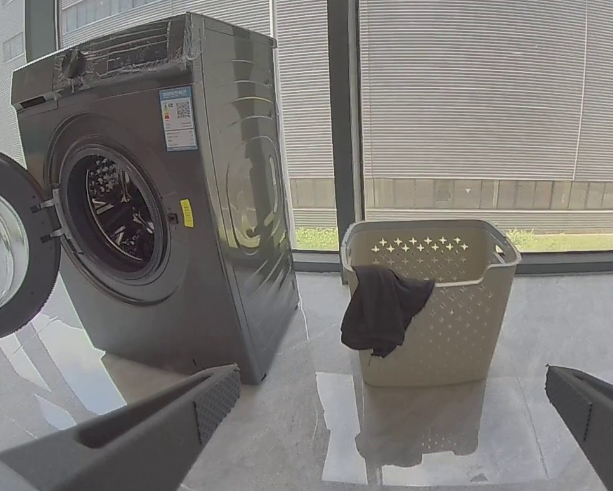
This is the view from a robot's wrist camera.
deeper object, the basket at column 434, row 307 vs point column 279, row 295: Point column 279, row 295.
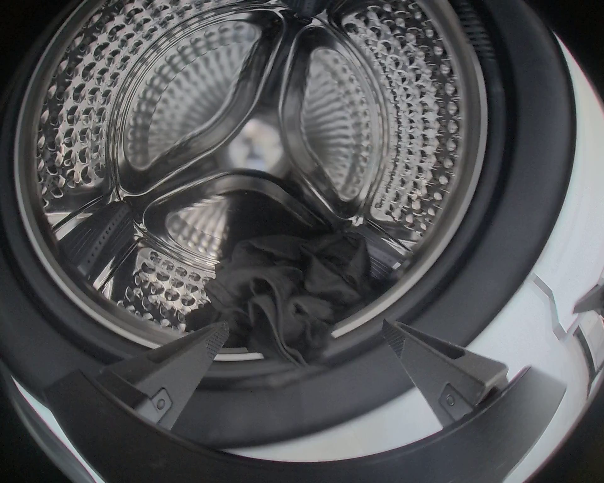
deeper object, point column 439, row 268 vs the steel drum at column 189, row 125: The steel drum at column 189, row 125.
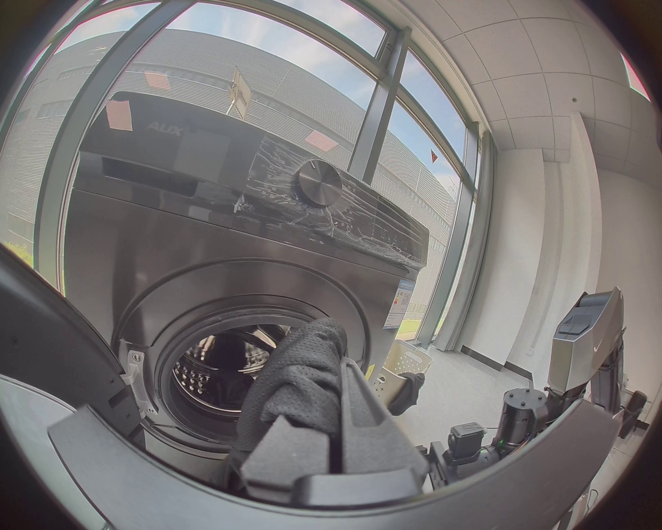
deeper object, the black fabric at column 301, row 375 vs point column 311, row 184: Point column 311, row 184.
